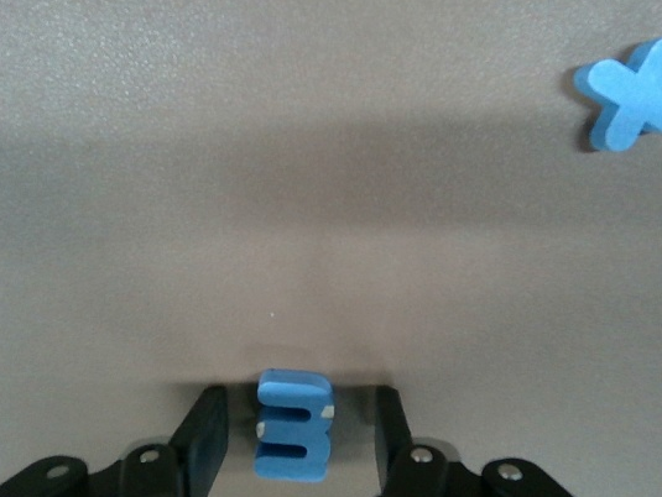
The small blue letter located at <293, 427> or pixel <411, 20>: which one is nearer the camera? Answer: Pixel <411, 20>
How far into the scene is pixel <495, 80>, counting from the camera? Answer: 12.7 centimeters
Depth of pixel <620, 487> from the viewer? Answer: 16.6 centimeters
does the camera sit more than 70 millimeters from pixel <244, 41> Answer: Yep
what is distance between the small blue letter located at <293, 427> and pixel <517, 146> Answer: 10.7 centimeters
